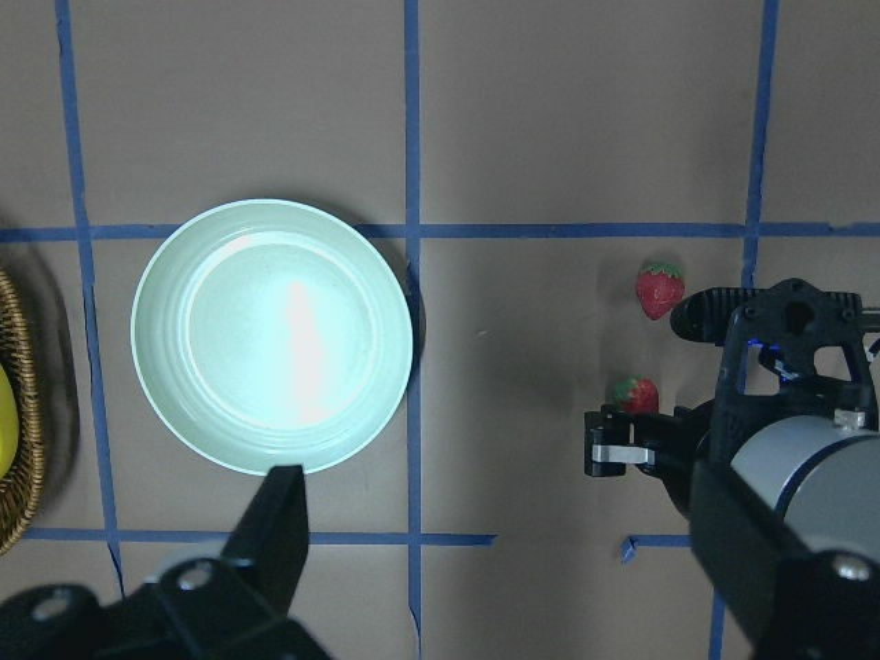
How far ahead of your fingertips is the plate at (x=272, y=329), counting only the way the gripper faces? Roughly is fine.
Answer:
30 centimetres from the fingertips.
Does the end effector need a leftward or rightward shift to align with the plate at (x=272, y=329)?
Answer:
Pretty sure it's left.
